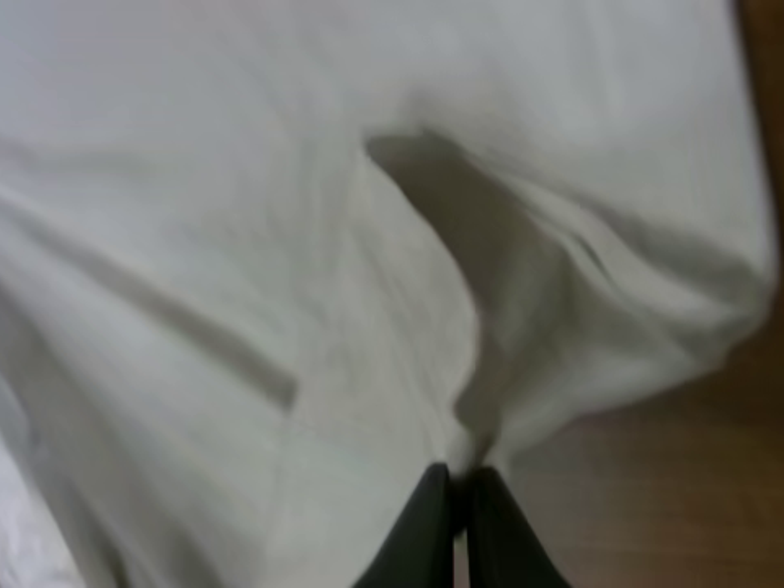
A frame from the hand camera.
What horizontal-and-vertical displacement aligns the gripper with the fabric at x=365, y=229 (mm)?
32 to the left, 23 up

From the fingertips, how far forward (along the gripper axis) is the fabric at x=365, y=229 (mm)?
79

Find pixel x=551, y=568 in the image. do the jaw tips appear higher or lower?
higher

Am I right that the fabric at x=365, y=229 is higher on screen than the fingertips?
yes

